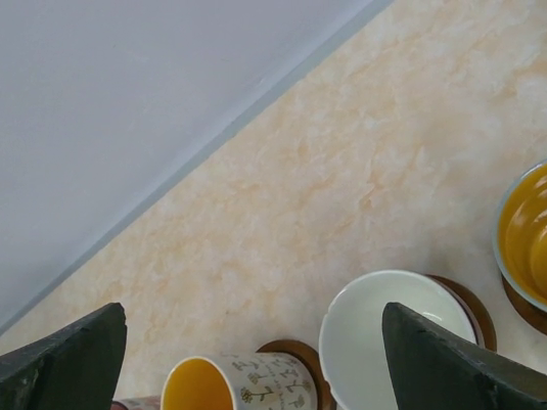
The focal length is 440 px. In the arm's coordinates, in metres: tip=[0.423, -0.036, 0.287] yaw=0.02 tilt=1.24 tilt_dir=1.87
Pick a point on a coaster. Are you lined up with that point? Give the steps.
Coaster: pixel (288, 347)
Spot straight below the gripper: (472, 345)
Offset right in the picture ≈ -0.173 m
Offset up in the picture ≈ 0.004 m
Picture right, in the arm's axes = (cos(yaw), sin(yaw)) = (cos(0.02), sin(0.02)) = (1.000, 0.020)
Picture up, in the arm's axes = (-sin(yaw), cos(yaw)) = (-0.020, 1.000)
Move = offset right * picture right + offset up * picture up = -0.173 * (1.000, 0.020) + 0.004 * (-0.020, 1.000) = (-0.173, 0.001) m
Goal = tip + move = (0.423, -0.036) + (-0.173, 0.001) = (0.250, -0.035) m
Distance to move = sqrt((-0.173)^2 + 0.001^2) = 0.173 m
Lined up (within 0.02 m)? 0.173 >= 0.02, so no
